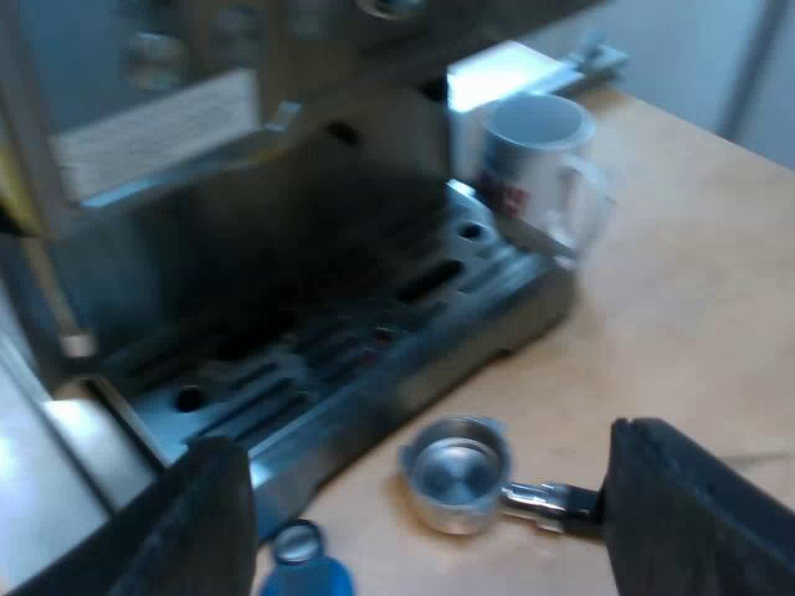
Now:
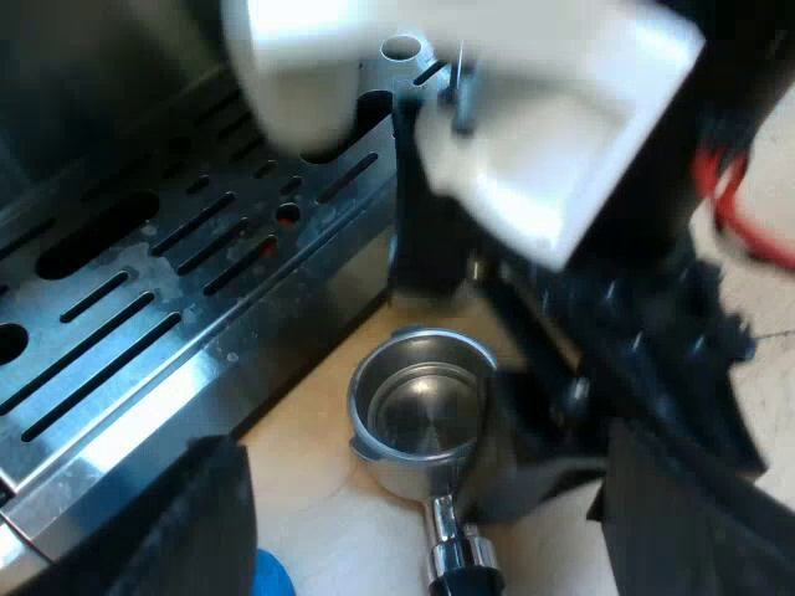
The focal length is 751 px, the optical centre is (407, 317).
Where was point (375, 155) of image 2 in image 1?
[446, 303]
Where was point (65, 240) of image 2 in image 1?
[235, 337]
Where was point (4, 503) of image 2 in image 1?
hidden
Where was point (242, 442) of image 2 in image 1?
[325, 487]
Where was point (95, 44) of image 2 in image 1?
[273, 214]
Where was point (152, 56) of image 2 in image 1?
[304, 223]
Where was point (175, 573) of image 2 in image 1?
on the gripper
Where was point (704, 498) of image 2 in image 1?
on the gripper
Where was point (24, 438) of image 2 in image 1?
hidden
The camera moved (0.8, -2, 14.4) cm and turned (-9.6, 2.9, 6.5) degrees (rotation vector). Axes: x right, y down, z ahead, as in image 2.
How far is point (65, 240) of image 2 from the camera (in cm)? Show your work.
Same point in image 1: (235, 337)
Lens distortion: small
Corrected for the turn = (235, 337) rotated by (9.6, -2.9, -6.5) degrees = (189, 232)
Parallax in x = 189 - 65 = 124 px
Pixels from centre = 189 - 407 = -218 px
Depth = (focal length * move right - pixels from centre * move ahead) / parallax = (751 * 0.8 - (-218) * 14.4) / 124 = (600.8 - (-3139.2)) / 124 = 3740 / 124 = 30.2 cm
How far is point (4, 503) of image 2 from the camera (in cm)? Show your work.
Same point in image 1: hidden, so can't triangulate
Depth by eye: about 24.1 cm
